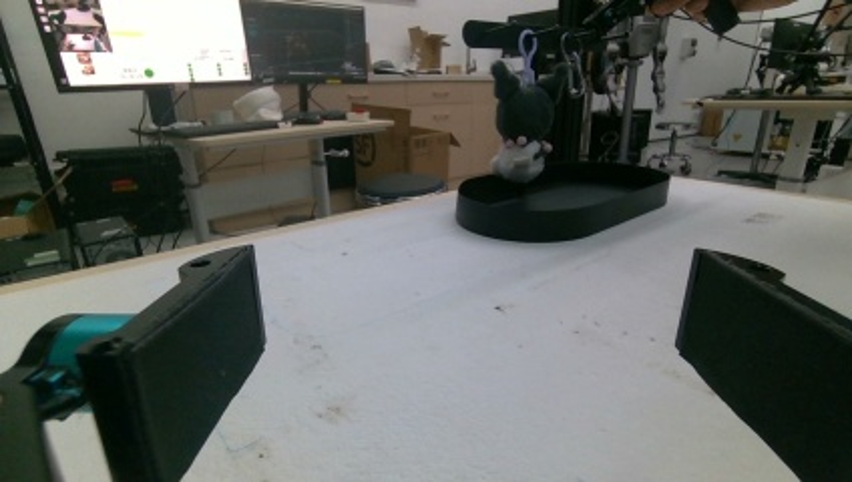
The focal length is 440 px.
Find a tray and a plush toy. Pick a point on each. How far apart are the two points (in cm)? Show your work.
Tray: pixel (615, 199), depth ~ 42.5 cm
Plush toy: pixel (525, 101), depth ~ 47.1 cm
Offset in the image plane ~ 13.5 cm
Depth offset = 47.1 - 42.5 = 4.6 cm
Straight-line distance = sqrt(offset in the image plane**2 + depth offset**2) = sqrt(13.5**2 + 4.6**2) = 14.3 cm
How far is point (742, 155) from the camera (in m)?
3.957
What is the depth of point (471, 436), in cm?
18.0
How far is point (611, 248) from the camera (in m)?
0.380
